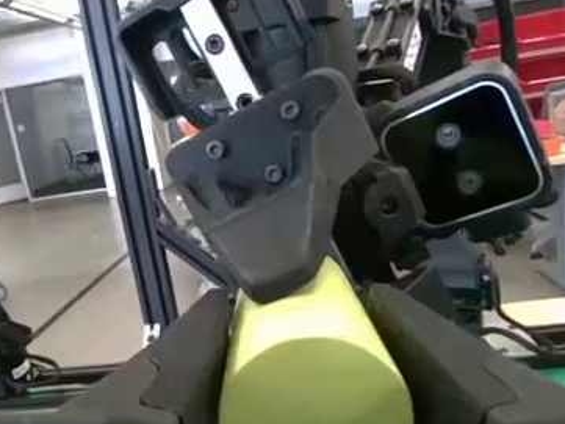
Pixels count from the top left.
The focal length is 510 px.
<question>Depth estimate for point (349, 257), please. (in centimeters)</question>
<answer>That's 17.7 centimeters.</answer>
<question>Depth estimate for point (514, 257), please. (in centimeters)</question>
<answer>That's 310.2 centimeters.</answer>
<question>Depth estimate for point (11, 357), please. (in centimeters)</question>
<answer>That's 64.0 centimeters.</answer>
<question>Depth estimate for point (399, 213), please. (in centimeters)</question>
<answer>That's 17.8 centimeters.</answer>
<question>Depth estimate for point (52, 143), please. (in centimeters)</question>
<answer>That's 486.9 centimeters.</answer>
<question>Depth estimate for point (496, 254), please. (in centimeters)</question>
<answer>That's 317.2 centimeters.</answer>
